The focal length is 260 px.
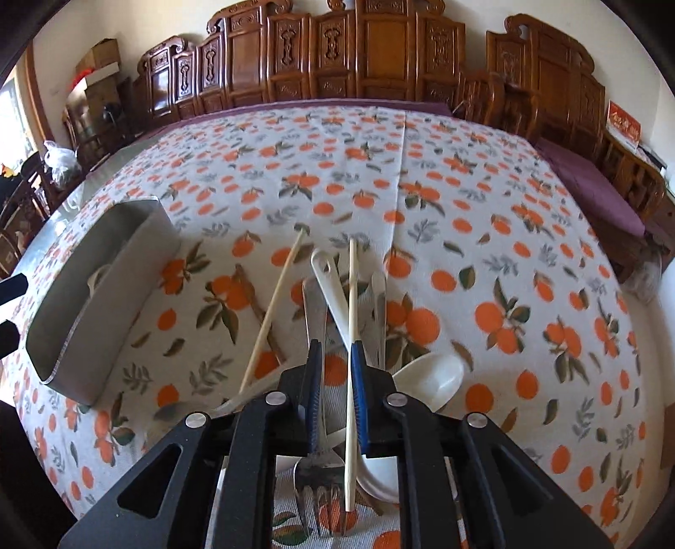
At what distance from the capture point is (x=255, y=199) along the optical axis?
274mm

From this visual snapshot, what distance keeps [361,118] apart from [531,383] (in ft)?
1.673

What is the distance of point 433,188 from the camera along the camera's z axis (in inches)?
10.59

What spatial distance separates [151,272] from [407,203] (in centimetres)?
26.2

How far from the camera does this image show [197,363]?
0.525ft

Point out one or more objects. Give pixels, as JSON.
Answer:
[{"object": "pale chopstick", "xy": [352, 338]}]

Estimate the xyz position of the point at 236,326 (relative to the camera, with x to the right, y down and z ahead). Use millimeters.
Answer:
(-72, 30, 177)

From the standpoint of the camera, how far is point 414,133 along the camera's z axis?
380 millimetres

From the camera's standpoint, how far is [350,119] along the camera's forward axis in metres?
0.432

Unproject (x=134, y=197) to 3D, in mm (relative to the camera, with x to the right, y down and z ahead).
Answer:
(-351, -152, 334)

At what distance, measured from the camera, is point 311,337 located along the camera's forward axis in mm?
169

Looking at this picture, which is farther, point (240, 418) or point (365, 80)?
point (365, 80)

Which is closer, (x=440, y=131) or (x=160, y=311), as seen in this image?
(x=160, y=311)

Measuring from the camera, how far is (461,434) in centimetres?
6.3

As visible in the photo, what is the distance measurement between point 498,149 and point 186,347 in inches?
21.01

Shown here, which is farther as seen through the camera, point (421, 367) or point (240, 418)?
point (421, 367)

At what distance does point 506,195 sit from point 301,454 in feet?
1.121

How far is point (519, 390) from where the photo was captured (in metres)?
0.133
